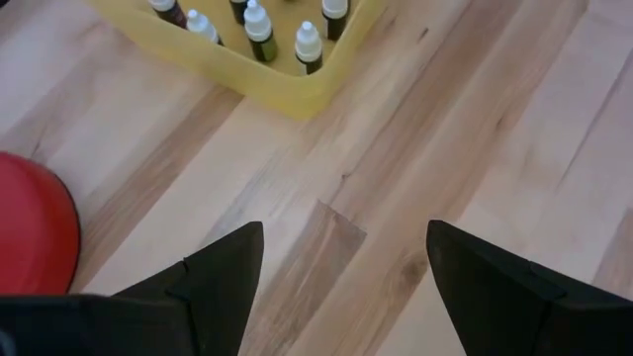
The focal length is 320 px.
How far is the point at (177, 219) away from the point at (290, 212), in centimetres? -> The distance is about 7.8 centimetres.
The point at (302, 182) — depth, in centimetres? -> The depth is 22.3 centimetres.
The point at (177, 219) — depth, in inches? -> 8.6 inches.
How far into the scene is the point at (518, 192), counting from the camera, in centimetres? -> 21.7 centimetres.
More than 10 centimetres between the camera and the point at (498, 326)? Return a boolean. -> False
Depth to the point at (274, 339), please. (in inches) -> Looks like 7.8 inches.
